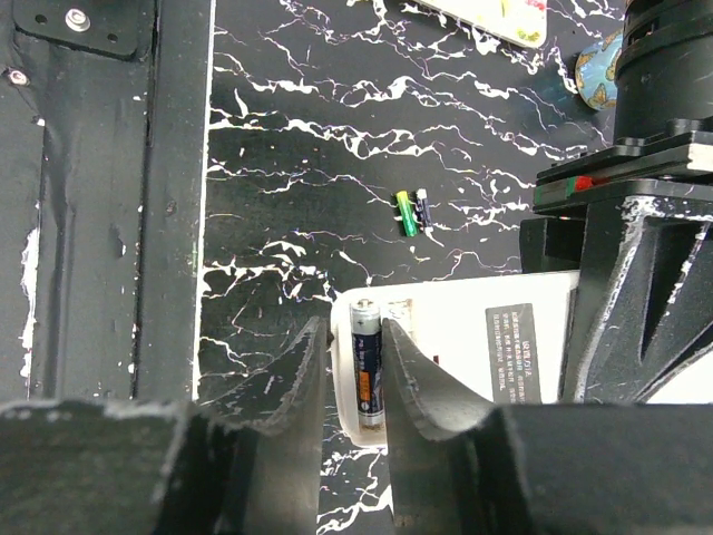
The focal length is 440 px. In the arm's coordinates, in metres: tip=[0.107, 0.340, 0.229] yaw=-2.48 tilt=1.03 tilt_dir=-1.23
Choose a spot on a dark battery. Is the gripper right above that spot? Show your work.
Dark battery: pixel (367, 373)
Where the gripper would land: (355, 329)
Offset right in the picture ≈ 0.000 m
Offset up in the picture ≈ -0.014 m
Picture right, in the arm's axes = (cos(yaw), sin(yaw)) = (cos(-2.48), sin(-2.48)) = (-0.789, -0.614)
Picture up, in the arm's axes = (-sin(yaw), cos(yaw)) = (0.614, -0.789)
Move = offset right × picture right + offset up × picture up = 0.000 × (-0.789, -0.614) + (-0.014) × (0.614, -0.789) = (-0.009, 0.011) m
Target = tip + move = (0.107, 0.340) + (-0.009, 0.011) = (0.098, 0.351) m
Length of the move = √((-0.009)² + 0.011²) = 0.014 m
Lined up (within 0.02 m)? 0.014 < 0.02, so yes
